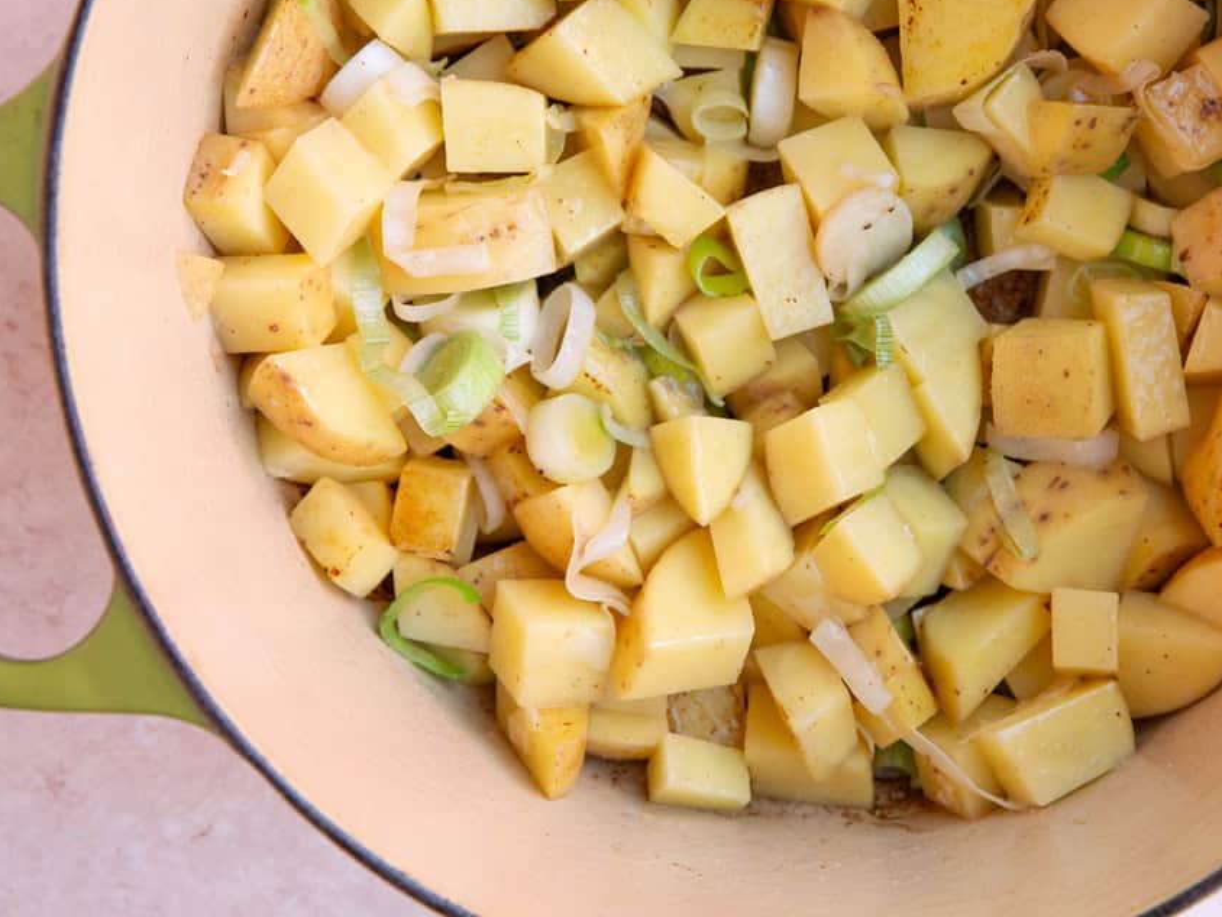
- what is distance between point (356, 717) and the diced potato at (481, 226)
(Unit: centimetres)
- Around 9.2 cm
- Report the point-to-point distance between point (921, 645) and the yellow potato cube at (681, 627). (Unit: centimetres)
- Around 5.0 cm
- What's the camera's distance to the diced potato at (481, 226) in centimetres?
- Around 41.7 cm
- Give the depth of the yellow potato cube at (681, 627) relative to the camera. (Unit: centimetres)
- Around 42.0 cm
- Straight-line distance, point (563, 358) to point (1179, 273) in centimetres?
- Around 11.9 cm
